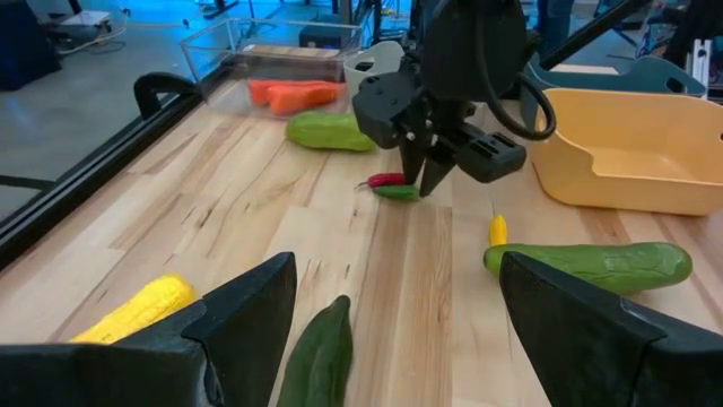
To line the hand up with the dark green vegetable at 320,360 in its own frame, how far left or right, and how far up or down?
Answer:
4.0 cm to the left and 12.1 cm down
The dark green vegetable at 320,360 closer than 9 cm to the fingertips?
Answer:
no
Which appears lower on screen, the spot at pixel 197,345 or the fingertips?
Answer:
the spot at pixel 197,345
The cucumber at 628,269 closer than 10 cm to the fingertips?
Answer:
no
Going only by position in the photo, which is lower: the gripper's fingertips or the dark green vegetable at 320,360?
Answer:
the dark green vegetable at 320,360
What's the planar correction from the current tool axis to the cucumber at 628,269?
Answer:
19.9 cm to the right and 9.0 cm down
